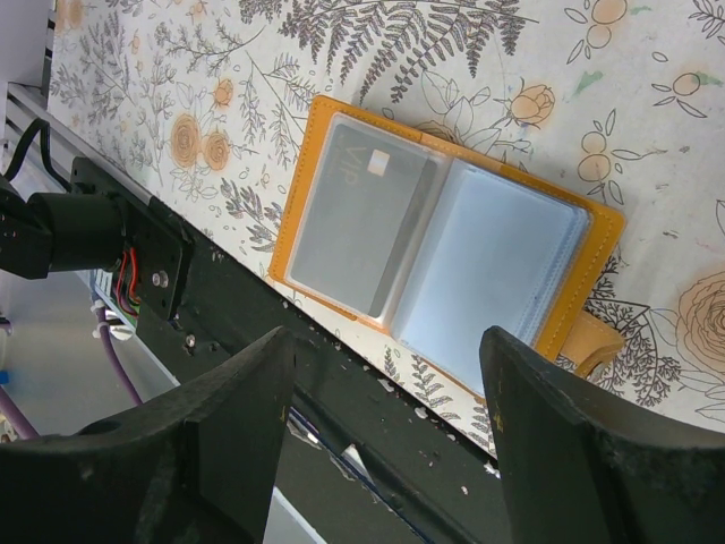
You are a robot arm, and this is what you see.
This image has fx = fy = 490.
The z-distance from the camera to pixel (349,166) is 9.5 in.
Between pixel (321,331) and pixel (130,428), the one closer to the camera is pixel (130,428).
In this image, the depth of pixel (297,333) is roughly 12.3 in.
